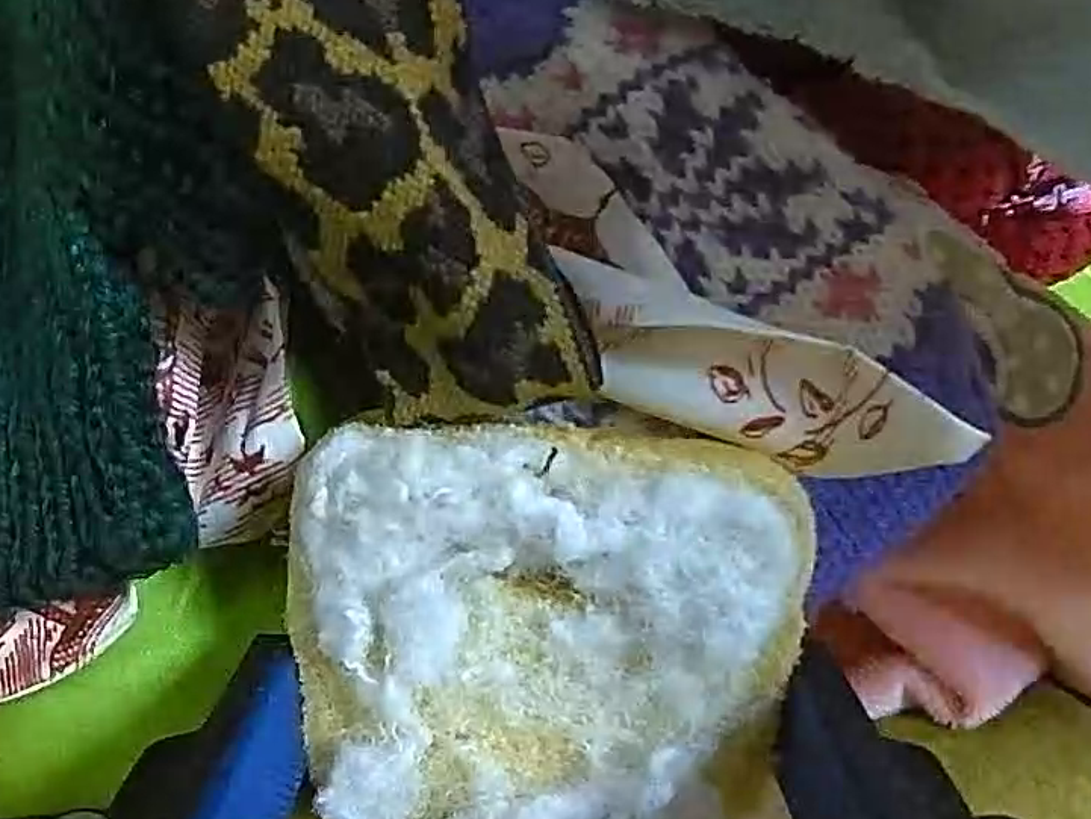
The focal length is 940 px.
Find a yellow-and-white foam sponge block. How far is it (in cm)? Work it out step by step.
Location: (547, 635)
Endpoints: (287, 607), (789, 670)
Apparent size = sqrt((789 - 287)**2 + (670 - 607)**2) = 506 px
True size ~ 6.0 cm
Depth = focal length * true size / apparent size = 940 * 6.0 / 506 = 11.1 cm
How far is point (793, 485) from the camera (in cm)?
10.2
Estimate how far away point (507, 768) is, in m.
0.107
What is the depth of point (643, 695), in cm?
10.4
